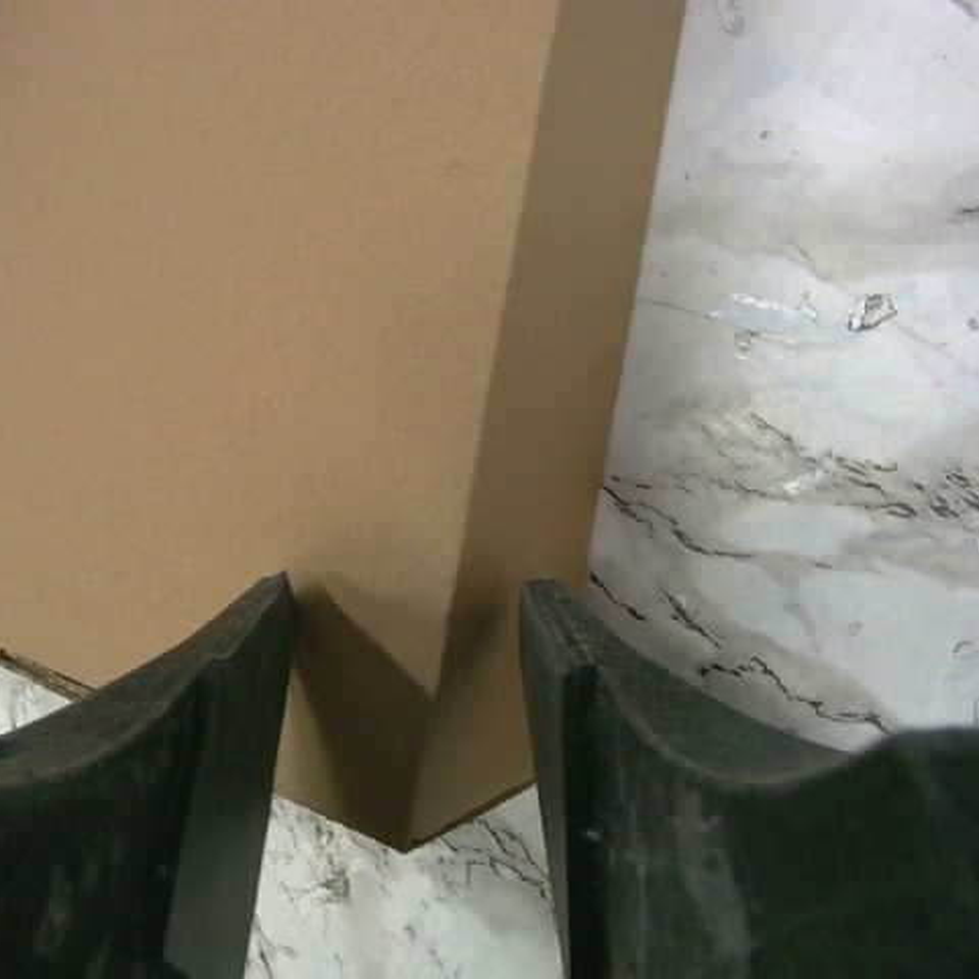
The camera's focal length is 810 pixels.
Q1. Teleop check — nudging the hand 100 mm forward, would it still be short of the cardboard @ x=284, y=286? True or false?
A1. false

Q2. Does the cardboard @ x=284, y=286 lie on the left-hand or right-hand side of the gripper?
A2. left

